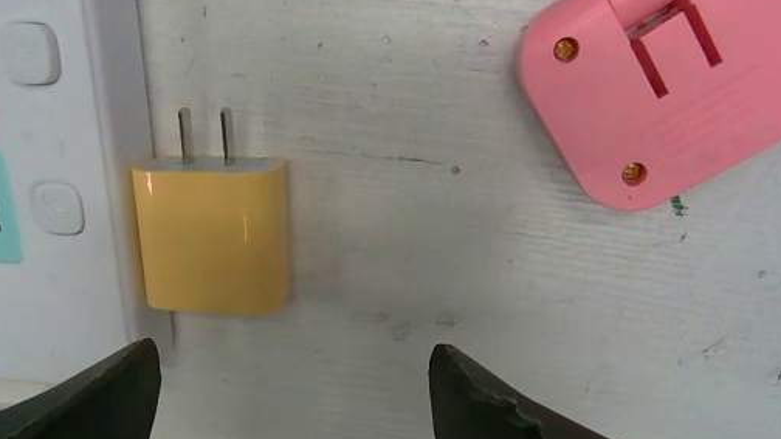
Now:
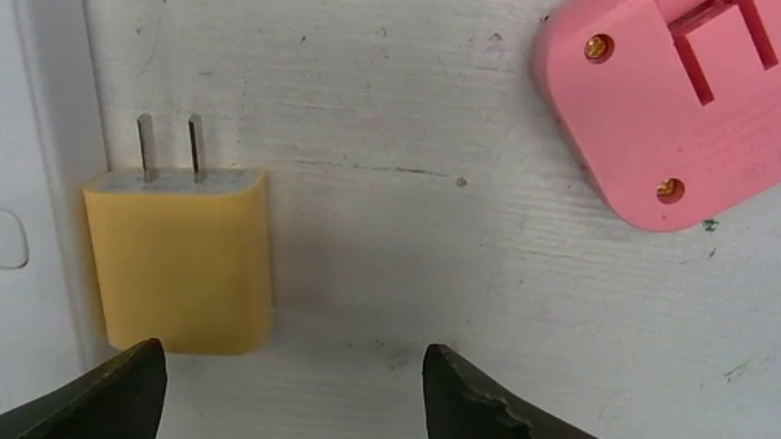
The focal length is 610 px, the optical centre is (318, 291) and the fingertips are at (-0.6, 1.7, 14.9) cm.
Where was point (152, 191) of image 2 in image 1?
[189, 170]
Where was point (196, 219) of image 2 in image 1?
[224, 194]
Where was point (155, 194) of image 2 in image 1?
[191, 173]
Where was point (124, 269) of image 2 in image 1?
[163, 239]
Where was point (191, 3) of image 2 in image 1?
[226, 16]
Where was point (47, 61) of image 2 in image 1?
[107, 62]
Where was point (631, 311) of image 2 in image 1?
[611, 289]
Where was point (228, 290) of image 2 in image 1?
[249, 258]
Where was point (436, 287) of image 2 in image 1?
[434, 265]
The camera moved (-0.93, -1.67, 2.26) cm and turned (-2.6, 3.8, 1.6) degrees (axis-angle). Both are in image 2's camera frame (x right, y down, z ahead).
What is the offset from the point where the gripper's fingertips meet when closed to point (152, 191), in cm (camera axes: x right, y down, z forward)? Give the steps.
Match in image 1: (189, 170)
Lens distortion: small
Corrected for the turn = (189, 170) rotated by (2.6, -3.8, -1.6) degrees = (141, 143)
Parallax in y = 143 - 191 = -48 px
Pixels from centre = 143 - 291 = -148 px
Depth = (focal length * move down - pixels from centre * move ahead) / parallax = (610 * (-1.67) - (-148) * 2.26) / (-48) = (-1018.7 - (-334.48)) / (-48) = -684.22 / (-48) = 14.3 cm
Right of the camera = (x - centre x) * depth / focal length = (152 - 318) * 14.3 / 610 = -3.9 cm
Down from the camera = (y - centre y) * depth / focal length = (191 - 291) * 14.3 / 610 = -2.3 cm
From the fingertips = (right, down, depth) - fingertips = (-3.9, -2.3, 14.3) - (-0.6, 1.7, 14.9) = (-3.3, -4.0, -0.6) cm
Would the fingertips close on that exact spot? no
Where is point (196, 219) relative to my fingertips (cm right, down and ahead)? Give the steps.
Match in image 1: (224, 194)
Lens distortion: small
Corrected for the turn = (224, 194) rotated by (2.6, -3.8, -1.6) degrees = (178, 167)
Parallax in y = 167 - 219 = -52 px
Pixels from centre = 167 - 291 = -124 px
Depth = (focal length * move down - pixels from centre * move ahead) / parallax = (610 * (-1.67) - (-124) * 2.26) / (-52) = (-1018.7 - (-280.24)) / (-52) = -738.46 / (-52) = 14.2 cm
Right of the camera = (x - centre x) * depth / focal length = (196 - 318) * 14.2 / 610 = -2.8 cm
Down from the camera = (y - centre y) * depth / focal length = (219 - 291) * 14.2 / 610 = -1.7 cm
From the fingertips = (right, down, depth) - fingertips = (-2.8, -1.7, 14.2) - (-0.6, 1.7, 14.9) = (-2.2, -3.4, -0.7) cm
Would the fingertips close on that exact spot? no
